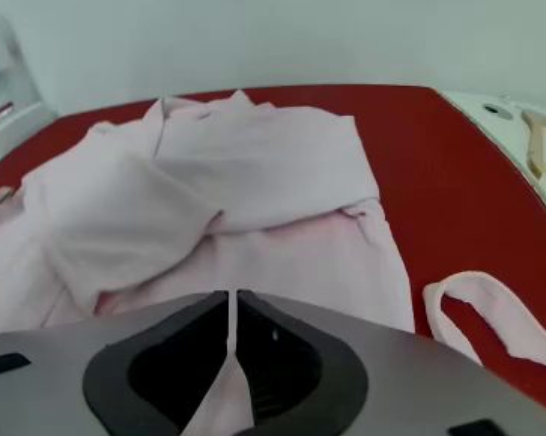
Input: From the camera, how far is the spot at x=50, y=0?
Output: 27.2 centimeters
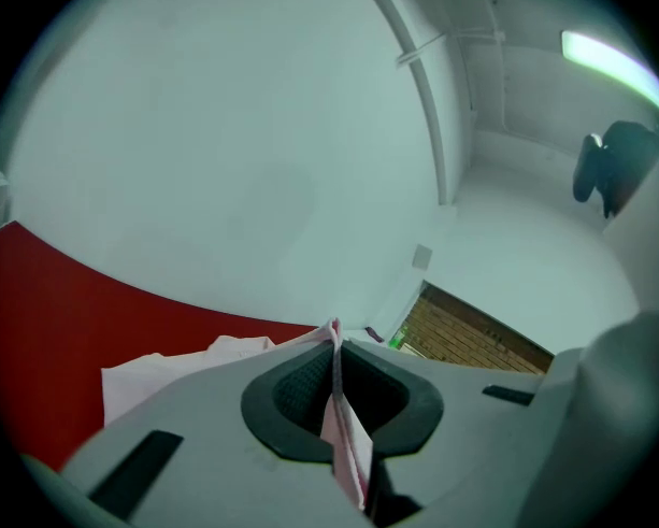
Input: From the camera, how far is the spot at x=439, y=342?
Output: 119.7 centimeters
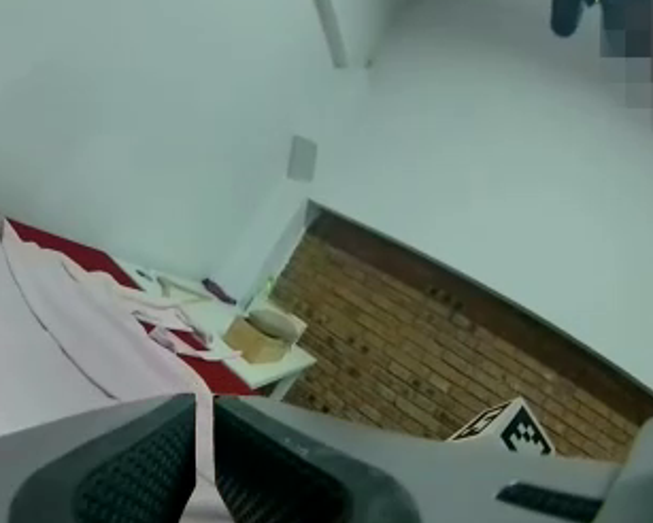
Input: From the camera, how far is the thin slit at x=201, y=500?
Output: 27.1 centimeters
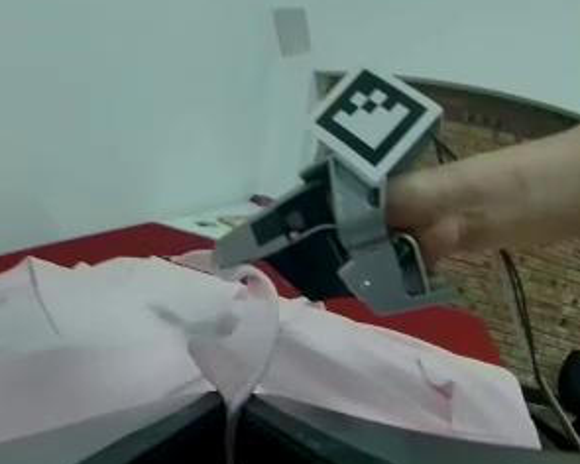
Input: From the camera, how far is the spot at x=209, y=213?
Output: 92.1 centimeters
